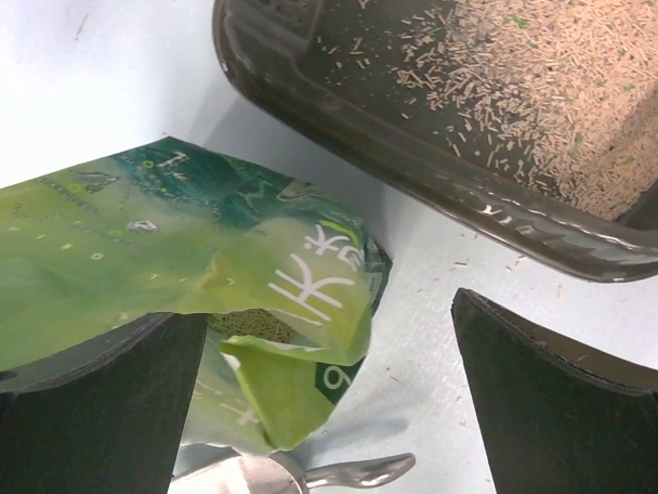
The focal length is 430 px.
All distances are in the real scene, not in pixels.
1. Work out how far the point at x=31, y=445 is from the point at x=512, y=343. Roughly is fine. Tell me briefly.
0.10 m or so.
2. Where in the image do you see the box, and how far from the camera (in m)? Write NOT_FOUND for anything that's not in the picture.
x=415, y=171, 0.26 m
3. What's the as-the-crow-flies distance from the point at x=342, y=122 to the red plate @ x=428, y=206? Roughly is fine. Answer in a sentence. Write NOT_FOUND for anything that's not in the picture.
NOT_FOUND
